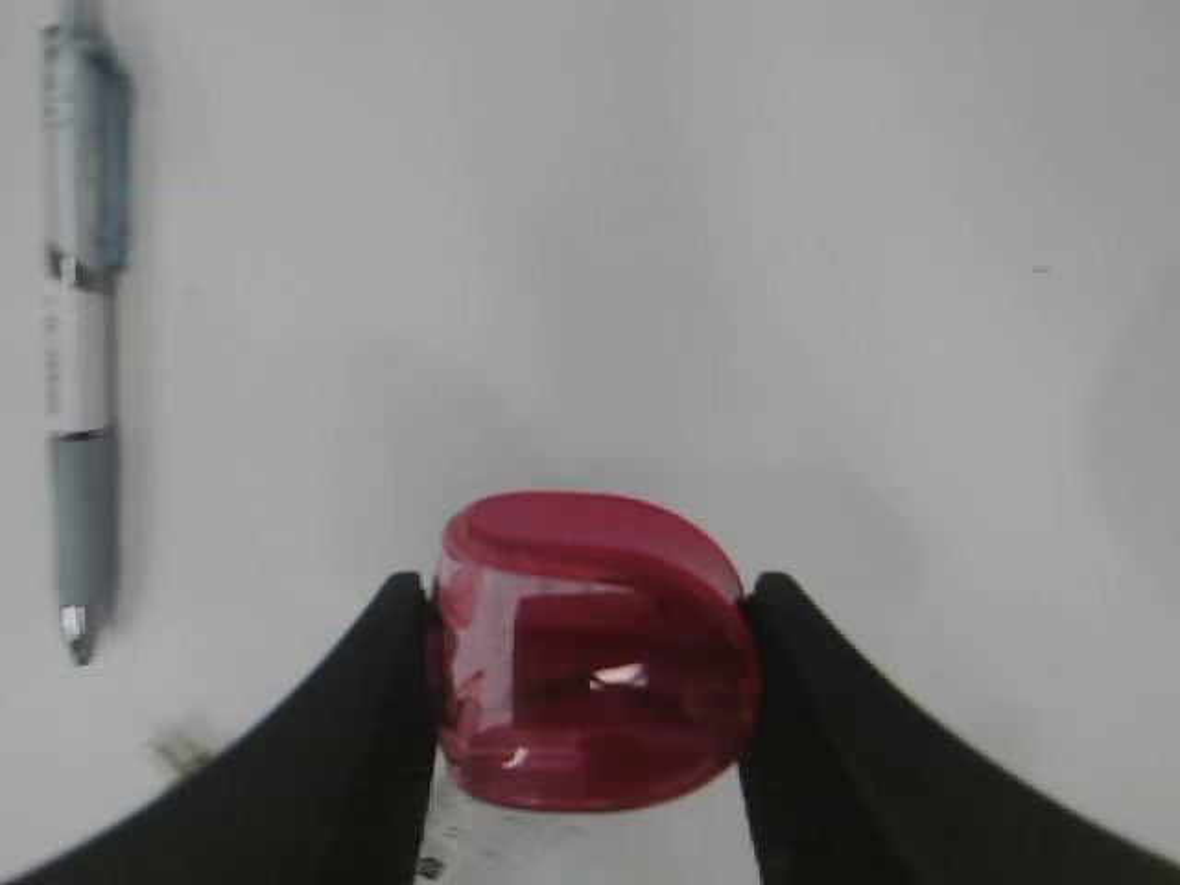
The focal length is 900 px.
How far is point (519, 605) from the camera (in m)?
0.101
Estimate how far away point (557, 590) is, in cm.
10.1
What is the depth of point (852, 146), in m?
0.196
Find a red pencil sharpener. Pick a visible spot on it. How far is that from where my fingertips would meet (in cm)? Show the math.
Where the fingertips would meet: pixel (585, 597), depth ~ 12.1 cm
Red pencil sharpener: pixel (596, 662), depth ~ 10.4 cm
Ahead = object depth - fingertip depth = 10.4 - 12.1 = -1.7 cm
Right of the fingertips ~ 0.1 cm
Down from the fingertips ~ 0.4 cm
Distance = sqrt(ahead**2 + right**2 + down**2) = sqrt((-1.7)**2 + 0.1**2 + 0.4**2) = 1.7 cm
